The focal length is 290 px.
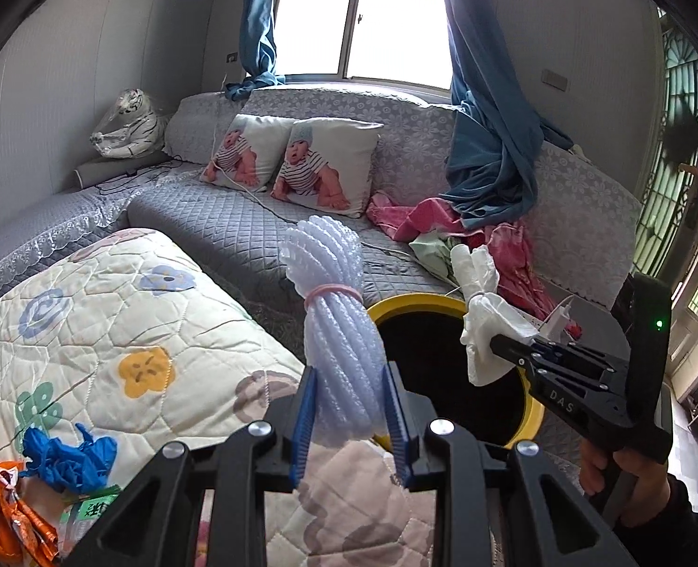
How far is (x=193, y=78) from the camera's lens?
1.688 metres

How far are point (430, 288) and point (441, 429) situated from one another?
604 millimetres

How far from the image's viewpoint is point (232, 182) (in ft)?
3.610

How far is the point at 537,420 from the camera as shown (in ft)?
0.845

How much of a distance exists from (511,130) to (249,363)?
978mm

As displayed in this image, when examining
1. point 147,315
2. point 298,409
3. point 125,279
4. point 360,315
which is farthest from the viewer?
point 125,279

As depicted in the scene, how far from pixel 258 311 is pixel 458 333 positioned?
1.528 feet

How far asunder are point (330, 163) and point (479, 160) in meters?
0.506

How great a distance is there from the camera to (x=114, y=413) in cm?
17.4

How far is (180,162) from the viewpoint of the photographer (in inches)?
61.37

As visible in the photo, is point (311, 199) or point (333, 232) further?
point (311, 199)

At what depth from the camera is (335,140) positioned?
958 millimetres

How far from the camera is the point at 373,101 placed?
3.422 ft

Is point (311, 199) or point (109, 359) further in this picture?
point (311, 199)

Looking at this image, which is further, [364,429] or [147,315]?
[147,315]

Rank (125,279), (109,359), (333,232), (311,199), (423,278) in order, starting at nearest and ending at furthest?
(333,232) < (109,359) < (125,279) < (423,278) < (311,199)

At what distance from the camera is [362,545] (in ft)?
0.427

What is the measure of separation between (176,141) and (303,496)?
7.116 ft

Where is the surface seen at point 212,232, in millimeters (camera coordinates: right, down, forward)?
(-382, -147, 741)

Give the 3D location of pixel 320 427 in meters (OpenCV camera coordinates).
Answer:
(-0.011, 0.055, 0.099)

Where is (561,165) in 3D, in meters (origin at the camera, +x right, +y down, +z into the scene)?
(0.762, -0.442, 0.770)

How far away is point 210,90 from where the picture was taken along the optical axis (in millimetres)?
1764

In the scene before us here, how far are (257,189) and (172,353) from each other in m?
1.001
